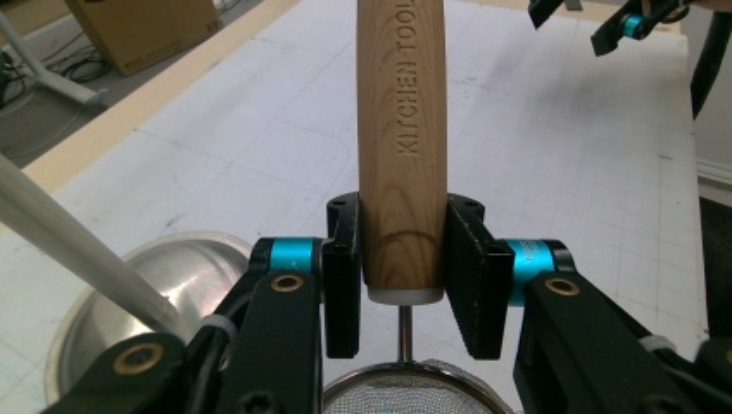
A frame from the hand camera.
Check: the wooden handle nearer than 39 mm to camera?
No.
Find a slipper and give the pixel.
There isn't a slipper in this view.
